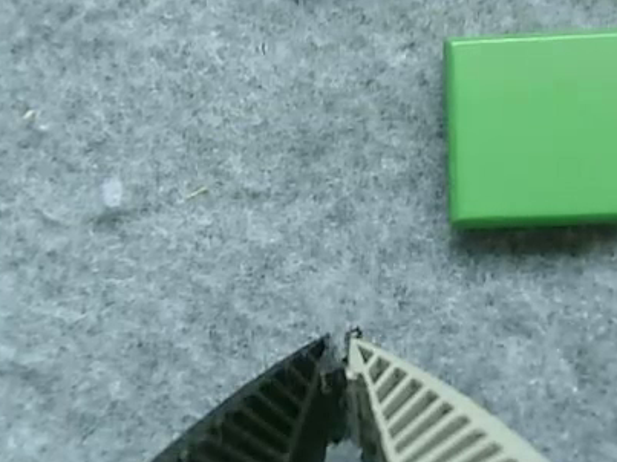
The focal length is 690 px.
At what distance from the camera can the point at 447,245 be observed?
132mm

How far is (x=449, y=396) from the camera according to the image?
0.341ft

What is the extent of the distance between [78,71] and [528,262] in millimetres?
99

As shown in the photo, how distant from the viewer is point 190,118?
14.3cm

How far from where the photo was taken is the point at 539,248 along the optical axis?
12.9 cm

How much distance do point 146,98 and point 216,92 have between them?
0.015 m

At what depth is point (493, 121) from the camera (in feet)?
0.403

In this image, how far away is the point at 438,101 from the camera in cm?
13.5

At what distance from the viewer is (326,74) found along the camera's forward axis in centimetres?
13.9

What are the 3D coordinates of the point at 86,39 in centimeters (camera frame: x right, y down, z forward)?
(-4.5, -3.9, 14.9)

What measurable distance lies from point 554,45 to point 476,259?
4.2 cm

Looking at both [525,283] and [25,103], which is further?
[25,103]

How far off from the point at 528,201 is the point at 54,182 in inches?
3.71

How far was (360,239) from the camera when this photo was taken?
135 millimetres

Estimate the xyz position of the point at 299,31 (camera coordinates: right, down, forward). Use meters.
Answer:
(-0.002, -0.040, 0.141)

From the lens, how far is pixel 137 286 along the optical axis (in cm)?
14.2

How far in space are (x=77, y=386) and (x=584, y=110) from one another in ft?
0.363

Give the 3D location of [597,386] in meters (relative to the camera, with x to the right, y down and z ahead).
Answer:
(0.054, 0.029, 0.125)
